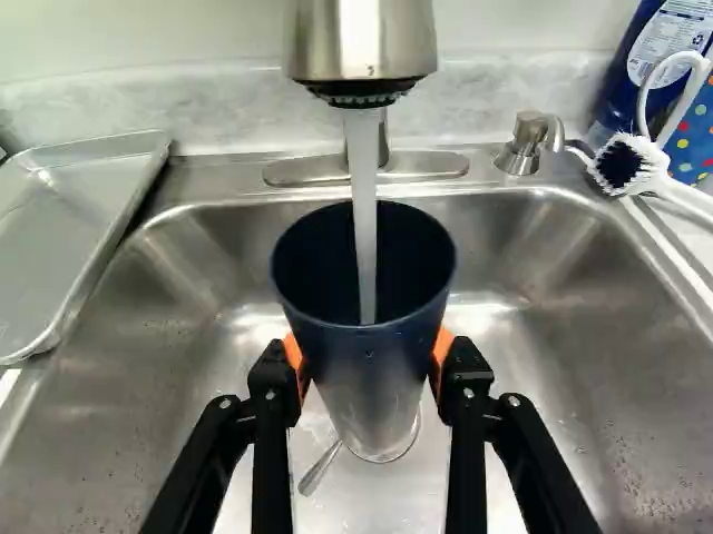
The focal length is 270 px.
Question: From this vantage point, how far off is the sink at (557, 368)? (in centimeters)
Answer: 36.2 cm.

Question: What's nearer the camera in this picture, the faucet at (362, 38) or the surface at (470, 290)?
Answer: The faucet at (362, 38).

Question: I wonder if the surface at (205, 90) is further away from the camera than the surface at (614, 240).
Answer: Yes.

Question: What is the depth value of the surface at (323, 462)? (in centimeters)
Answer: 34.0 cm.

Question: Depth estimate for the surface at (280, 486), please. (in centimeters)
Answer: 8.7 cm.

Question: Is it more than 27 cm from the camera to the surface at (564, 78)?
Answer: Yes.

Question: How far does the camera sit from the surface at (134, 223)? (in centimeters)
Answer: 28.9 cm.

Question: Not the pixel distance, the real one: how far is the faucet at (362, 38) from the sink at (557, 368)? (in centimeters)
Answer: 43.5 cm.

